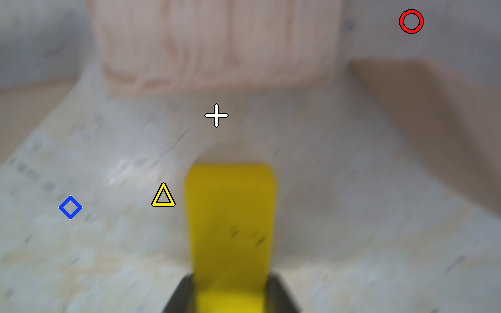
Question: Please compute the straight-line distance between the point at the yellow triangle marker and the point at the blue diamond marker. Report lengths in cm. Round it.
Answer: 4 cm

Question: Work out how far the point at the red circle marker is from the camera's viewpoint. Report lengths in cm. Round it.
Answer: 6 cm

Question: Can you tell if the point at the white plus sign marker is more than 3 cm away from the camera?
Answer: Yes

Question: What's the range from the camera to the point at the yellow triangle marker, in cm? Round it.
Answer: 8 cm

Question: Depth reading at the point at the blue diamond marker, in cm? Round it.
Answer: 8 cm

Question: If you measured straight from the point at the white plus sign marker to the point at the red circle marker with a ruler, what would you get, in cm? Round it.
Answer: 6 cm

